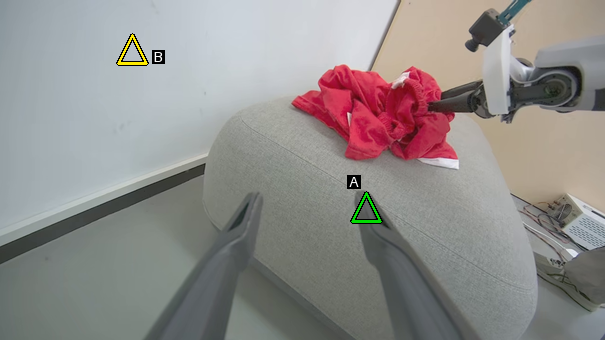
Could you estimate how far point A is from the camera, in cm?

Looks like 9.5cm.

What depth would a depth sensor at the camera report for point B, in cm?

Close to 39.0cm.

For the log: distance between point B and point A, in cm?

Just about 50.4cm.

